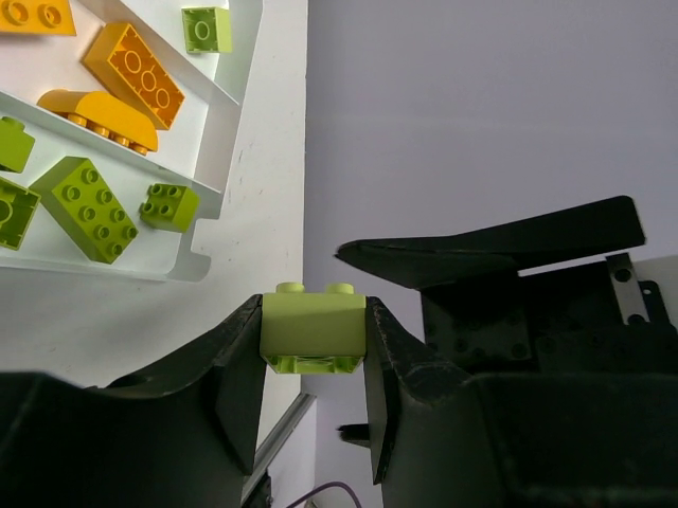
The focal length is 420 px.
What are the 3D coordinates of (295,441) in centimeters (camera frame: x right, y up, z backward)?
(-6.3, -31.9, -71.9)

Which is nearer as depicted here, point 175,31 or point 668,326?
point 668,326

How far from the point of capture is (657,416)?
1.24 inches

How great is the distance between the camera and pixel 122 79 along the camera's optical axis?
25.9cm

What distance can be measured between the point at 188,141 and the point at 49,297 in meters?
0.166

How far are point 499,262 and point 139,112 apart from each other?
0.232 m

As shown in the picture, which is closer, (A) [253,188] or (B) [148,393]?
(B) [148,393]

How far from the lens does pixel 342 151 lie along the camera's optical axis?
627 mm

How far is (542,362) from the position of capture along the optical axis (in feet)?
0.584

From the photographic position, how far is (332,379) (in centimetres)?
76.7

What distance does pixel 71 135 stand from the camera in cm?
24.6

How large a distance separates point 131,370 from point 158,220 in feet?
0.413

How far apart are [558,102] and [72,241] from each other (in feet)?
1.801

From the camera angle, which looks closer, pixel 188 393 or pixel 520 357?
pixel 188 393

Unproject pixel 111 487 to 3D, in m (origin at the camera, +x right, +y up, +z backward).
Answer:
(-0.026, -0.027, -0.049)

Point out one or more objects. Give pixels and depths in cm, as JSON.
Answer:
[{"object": "white tray", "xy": [159, 272], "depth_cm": 34.7}, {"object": "lime-green brick", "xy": [314, 328], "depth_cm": 12.5}]

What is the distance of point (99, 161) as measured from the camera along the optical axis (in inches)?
10.87

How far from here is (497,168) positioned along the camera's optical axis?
0.563 m
